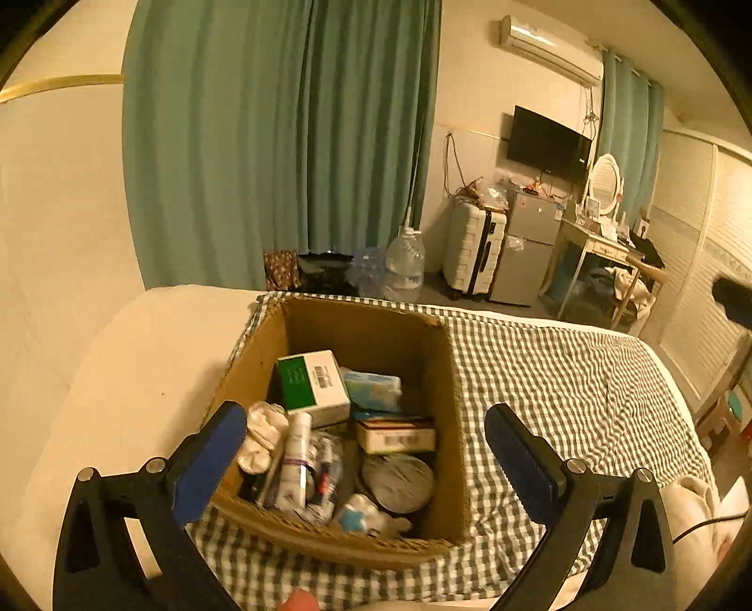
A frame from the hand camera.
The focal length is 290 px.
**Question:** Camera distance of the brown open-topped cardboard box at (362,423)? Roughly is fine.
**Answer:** 29cm

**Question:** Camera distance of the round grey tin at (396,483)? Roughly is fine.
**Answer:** 25cm

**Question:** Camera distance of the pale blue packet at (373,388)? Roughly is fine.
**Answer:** 34cm

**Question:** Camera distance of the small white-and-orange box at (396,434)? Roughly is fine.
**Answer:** 27cm

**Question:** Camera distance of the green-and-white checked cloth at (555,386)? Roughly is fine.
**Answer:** 46cm

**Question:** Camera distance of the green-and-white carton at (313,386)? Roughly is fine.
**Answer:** 34cm

